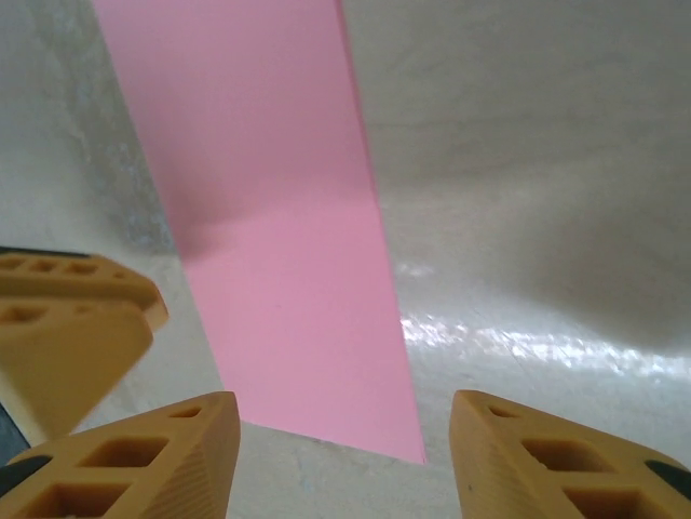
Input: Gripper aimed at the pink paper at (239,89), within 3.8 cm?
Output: No
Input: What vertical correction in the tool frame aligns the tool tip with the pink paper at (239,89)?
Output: 5.9 cm up
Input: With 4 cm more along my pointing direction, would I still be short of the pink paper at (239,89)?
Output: Yes
